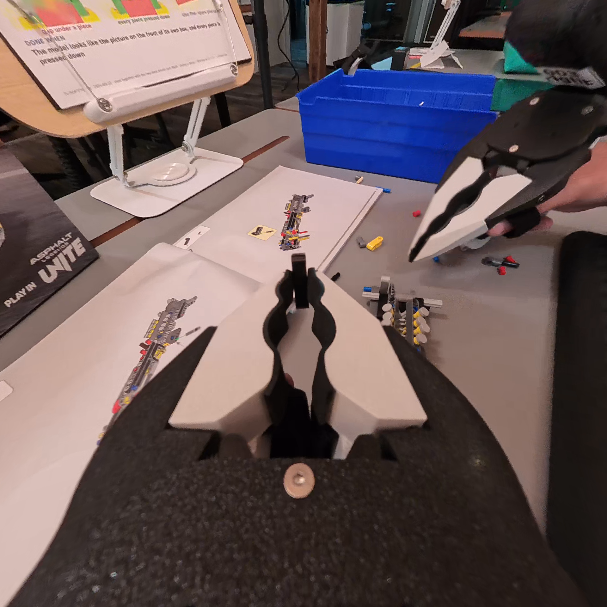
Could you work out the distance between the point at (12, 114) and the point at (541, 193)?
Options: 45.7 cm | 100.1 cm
45.7 cm
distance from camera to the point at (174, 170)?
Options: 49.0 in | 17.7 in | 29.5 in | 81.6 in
17.7 in
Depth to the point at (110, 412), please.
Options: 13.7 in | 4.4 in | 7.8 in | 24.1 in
7.8 in
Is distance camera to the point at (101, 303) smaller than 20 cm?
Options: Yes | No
No
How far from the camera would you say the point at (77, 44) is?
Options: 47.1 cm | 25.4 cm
25.4 cm
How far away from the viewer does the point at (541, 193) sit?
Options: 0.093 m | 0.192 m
0.192 m
